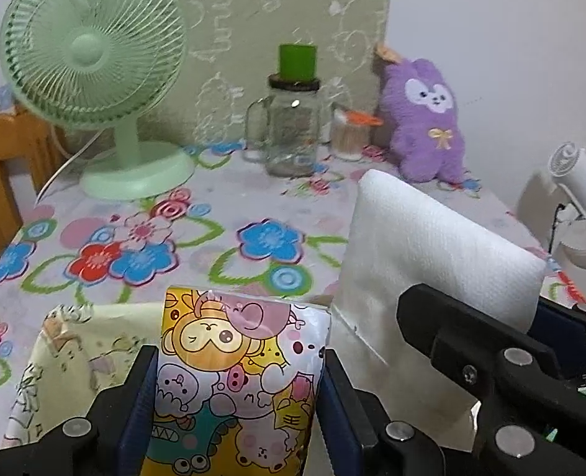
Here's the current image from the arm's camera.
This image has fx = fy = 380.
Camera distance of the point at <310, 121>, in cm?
51.4 centimetres
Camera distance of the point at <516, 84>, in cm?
67.1 centimetres
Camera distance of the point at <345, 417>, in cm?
8.6 centimetres
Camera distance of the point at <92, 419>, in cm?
7.3 centimetres
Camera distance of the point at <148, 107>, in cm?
40.8 centimetres
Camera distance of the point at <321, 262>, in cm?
39.7 centimetres
